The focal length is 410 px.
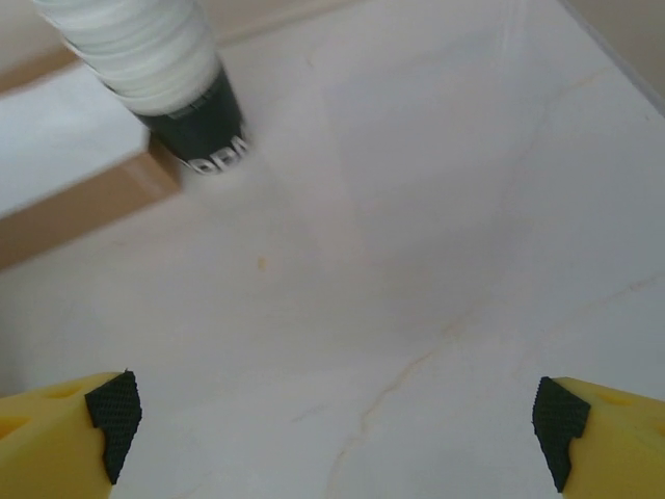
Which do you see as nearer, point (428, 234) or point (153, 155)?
point (428, 234)

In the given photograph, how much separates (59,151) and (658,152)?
1.573 feet

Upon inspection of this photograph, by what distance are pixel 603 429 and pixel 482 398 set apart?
0.177 metres

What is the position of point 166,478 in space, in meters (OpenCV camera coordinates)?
(-0.102, 0.142, 0.251)

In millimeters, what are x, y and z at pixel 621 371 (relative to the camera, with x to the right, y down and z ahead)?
(164, 69, 227)

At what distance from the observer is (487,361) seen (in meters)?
0.245

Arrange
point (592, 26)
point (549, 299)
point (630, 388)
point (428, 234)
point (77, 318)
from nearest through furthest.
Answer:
point (630, 388)
point (549, 299)
point (428, 234)
point (77, 318)
point (592, 26)

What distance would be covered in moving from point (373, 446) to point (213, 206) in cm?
22.7

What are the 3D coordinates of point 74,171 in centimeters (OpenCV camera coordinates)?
(-21.6, -6.6, 34.1)

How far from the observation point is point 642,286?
0.807 ft

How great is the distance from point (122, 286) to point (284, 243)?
5.46 inches

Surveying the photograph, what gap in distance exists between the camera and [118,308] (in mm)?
320

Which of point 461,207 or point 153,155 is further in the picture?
point 153,155

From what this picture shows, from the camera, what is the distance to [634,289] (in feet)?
0.808

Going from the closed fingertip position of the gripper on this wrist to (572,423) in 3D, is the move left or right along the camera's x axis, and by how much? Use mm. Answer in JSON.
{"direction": "right", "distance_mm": 47}

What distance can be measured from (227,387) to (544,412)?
0.222 metres

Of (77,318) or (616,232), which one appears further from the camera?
(77,318)

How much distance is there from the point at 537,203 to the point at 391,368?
0.511 ft

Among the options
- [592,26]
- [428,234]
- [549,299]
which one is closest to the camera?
[549,299]

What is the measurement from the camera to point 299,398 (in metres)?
0.258

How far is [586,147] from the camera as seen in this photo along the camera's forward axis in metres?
0.300

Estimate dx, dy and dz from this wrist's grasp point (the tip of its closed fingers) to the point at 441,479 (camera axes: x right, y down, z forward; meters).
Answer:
(0.059, 0.092, 0.127)

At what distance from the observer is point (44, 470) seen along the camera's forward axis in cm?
6.6

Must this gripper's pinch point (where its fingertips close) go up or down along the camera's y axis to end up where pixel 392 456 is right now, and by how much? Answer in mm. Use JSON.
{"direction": "down", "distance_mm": 85}

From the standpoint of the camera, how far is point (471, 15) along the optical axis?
398mm

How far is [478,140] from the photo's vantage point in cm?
32.3

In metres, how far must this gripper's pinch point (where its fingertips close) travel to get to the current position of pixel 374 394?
0.167
